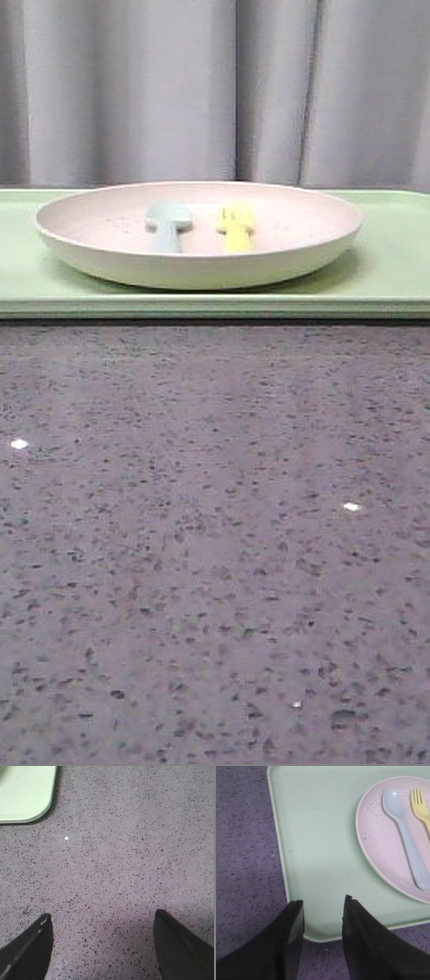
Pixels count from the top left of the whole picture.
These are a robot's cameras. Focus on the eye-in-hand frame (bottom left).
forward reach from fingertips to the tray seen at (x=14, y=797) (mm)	227
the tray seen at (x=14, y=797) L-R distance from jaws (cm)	left by 12.7
